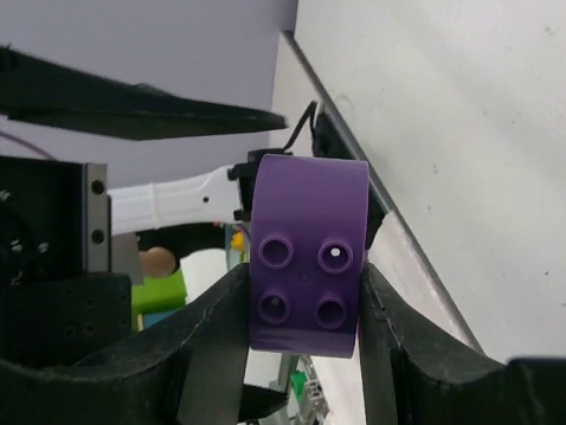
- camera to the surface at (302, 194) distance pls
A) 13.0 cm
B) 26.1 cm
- A) 13.0 cm
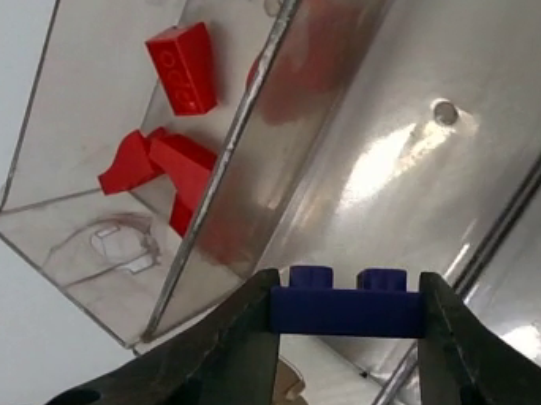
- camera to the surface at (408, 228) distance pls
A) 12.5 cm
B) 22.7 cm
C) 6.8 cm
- B) 22.7 cm
